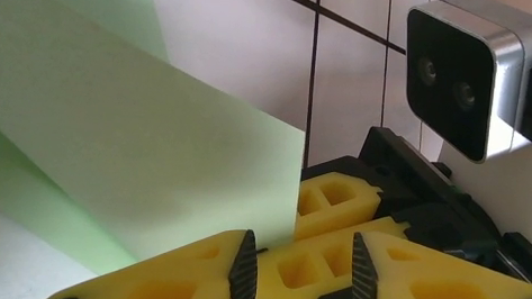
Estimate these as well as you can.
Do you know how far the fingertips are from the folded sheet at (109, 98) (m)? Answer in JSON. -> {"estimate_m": 0.055}
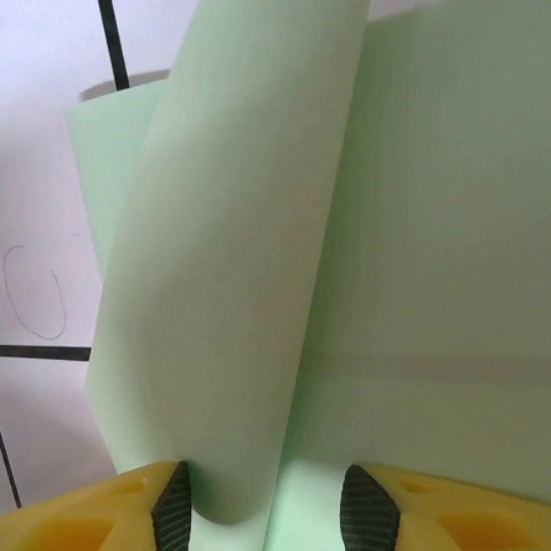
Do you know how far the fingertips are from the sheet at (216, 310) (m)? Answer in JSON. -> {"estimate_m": 0.035}
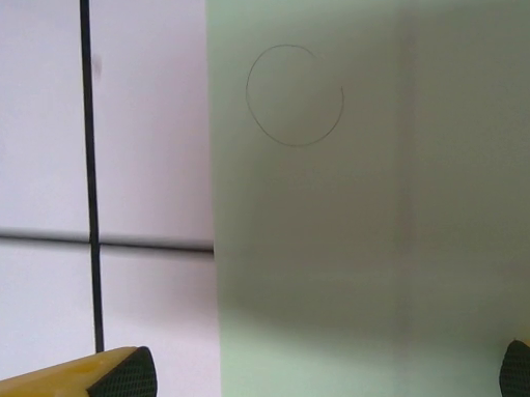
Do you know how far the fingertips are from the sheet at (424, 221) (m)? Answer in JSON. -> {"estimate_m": 0.040}
